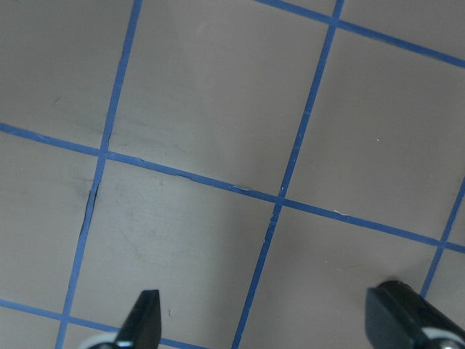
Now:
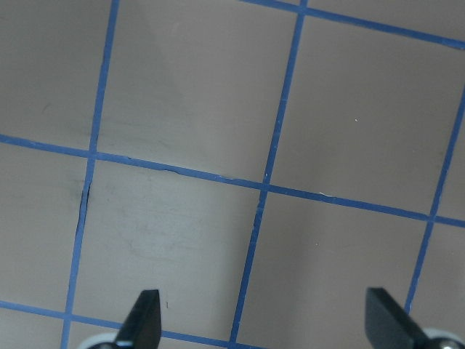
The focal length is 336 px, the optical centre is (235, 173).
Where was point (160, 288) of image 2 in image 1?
[162, 293]
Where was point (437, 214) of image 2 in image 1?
[448, 240]
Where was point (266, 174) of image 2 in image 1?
[282, 188]
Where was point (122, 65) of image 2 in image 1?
[142, 63]
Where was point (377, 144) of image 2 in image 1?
[396, 166]
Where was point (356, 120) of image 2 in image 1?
[378, 140]
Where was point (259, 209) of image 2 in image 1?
[272, 223]
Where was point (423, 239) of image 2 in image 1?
[432, 264]
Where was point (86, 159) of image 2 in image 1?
[96, 158]
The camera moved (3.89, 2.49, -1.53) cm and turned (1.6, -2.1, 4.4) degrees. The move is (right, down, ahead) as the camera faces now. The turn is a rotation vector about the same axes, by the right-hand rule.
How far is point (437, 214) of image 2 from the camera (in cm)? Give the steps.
Same point in image 1: (448, 240)
Lens distortion: small
With the camera's turn undone = (448, 240) rotated by (-1.6, 2.1, -4.4) degrees = (472, 234)
Disparity in x = 472 - 437 = 35 px
Pixels from centre = 472 - 235 = 237 px
Depth = (focal length * move right - pixels from centre * move ahead) / disparity = (336 * 3.89 - 237 * (-1.53)) / 35 = (1307.04 - (-362.61)) / 35 = 1669.65 / 35 = 47.7 cm
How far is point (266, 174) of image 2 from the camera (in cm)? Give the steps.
Same point in image 1: (282, 188)
Lens distortion: small
With the camera's turn undone = (282, 188) rotated by (-1.6, 2.1, -4.4) degrees = (296, 193)
Disparity in x = 296 - 266 = 30 px
Pixels from centre = 296 - 235 = 61 px
Depth = (focal length * move right - pixels from centre * move ahead) / disparity = (336 * 3.89 - 61 * (-1.53)) / 30 = (1307.04 - (-93.33)) / 30 = 1400.37 / 30 = 46.7 cm
